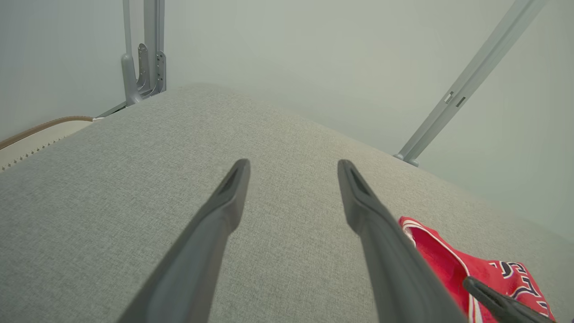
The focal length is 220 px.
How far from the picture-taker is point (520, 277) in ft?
0.819

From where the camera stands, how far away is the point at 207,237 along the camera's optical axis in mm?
70

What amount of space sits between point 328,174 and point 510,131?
70.4 centimetres

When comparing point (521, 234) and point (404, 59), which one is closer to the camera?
point (521, 234)

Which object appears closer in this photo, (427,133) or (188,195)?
(188,195)

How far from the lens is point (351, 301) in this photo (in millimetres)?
205

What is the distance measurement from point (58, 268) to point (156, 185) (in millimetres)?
100

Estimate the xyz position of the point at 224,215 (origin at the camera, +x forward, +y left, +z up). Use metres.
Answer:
(0.081, 0.023, -0.022)

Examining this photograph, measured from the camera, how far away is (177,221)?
0.211 metres

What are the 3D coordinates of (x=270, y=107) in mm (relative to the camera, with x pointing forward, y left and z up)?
(451, 34, 96)

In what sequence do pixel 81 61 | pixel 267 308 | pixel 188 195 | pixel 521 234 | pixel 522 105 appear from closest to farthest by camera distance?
pixel 267 308 < pixel 188 195 < pixel 521 234 < pixel 81 61 < pixel 522 105

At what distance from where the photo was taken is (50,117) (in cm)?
45.5

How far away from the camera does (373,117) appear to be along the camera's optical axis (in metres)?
0.736

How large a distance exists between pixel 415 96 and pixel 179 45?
0.782m

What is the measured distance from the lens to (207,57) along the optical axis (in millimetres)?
731

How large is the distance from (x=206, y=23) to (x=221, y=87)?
14.12 inches

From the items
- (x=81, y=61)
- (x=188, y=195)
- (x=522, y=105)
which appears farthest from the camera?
(x=522, y=105)

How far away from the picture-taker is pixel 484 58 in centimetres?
56.4

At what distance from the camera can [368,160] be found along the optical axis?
0.409 metres

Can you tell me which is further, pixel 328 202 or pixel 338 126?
pixel 338 126

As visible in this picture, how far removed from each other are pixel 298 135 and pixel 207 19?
53.6cm

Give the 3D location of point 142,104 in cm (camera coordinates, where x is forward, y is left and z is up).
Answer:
(33.6, 22.5, 7.8)
